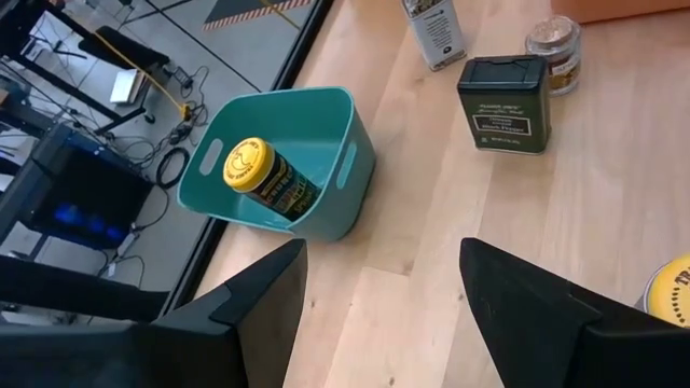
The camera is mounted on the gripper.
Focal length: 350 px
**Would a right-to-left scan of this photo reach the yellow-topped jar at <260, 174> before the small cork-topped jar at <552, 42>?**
No.

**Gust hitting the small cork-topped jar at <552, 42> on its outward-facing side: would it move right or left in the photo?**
Left.

